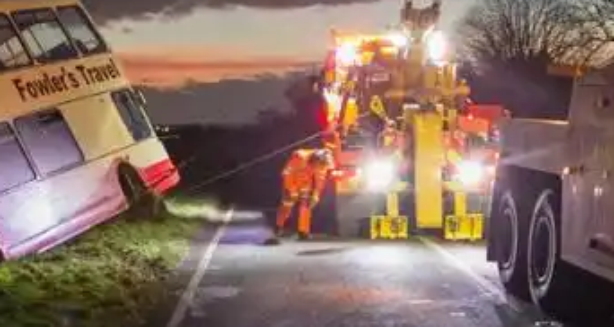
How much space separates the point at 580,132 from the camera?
45.6 feet

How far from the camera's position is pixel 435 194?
77.8 ft

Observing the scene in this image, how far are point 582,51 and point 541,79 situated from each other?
3.47m

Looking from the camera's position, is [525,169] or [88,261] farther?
[88,261]

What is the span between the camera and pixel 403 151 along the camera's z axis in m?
24.4

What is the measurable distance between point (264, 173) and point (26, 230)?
97.7 ft

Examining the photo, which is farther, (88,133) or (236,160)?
(236,160)

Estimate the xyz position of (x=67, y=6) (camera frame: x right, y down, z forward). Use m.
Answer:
(-4.39, -2.87, 27.14)

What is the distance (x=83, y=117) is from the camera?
25.9m

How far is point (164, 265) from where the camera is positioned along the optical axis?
20.5m

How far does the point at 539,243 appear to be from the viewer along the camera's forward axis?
15.5 m

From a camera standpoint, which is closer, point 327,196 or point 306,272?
point 306,272

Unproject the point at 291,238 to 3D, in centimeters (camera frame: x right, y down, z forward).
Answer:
(-25, 122, 2464)

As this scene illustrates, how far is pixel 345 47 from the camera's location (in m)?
27.0

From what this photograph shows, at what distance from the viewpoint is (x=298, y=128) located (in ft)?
218

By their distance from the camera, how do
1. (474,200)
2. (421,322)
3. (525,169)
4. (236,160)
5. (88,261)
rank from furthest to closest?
(236,160), (474,200), (88,261), (525,169), (421,322)

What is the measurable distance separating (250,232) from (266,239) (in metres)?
2.19

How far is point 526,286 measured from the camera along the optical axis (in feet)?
52.2

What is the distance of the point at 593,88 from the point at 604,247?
1.52 m

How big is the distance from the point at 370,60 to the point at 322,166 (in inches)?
121

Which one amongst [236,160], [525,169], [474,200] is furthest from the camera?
[236,160]

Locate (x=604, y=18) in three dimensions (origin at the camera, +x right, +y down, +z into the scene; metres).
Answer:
(11.75, -5.74, 59.81)

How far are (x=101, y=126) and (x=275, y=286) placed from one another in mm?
10233
